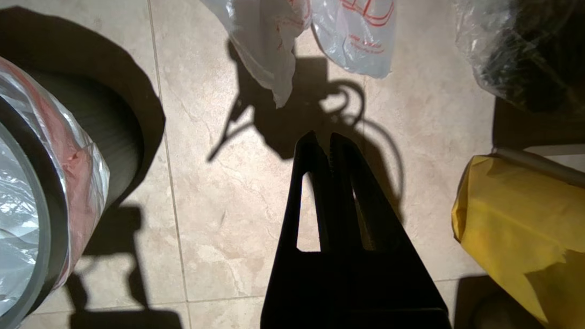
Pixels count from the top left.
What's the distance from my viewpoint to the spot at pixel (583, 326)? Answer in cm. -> 42.2 cm
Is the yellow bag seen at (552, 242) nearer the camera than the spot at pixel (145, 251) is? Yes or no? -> yes
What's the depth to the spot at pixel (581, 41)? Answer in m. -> 0.455 m
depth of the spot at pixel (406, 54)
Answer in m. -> 0.513 m
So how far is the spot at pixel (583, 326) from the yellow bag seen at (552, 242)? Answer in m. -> 0.112 m
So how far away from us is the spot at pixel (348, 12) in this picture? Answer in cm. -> 41.1 cm
